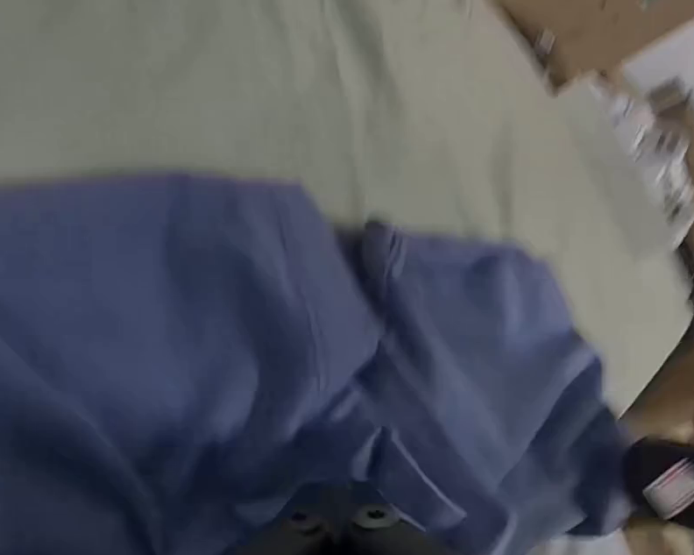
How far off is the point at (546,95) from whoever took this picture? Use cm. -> 60.8 centimetres
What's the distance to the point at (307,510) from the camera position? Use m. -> 0.092 metres
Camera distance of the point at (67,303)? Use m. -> 0.118 metres
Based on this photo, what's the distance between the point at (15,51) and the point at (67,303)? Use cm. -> 9.2 centimetres
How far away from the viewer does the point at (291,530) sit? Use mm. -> 84 millimetres
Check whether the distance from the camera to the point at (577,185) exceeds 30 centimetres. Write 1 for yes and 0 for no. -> 1
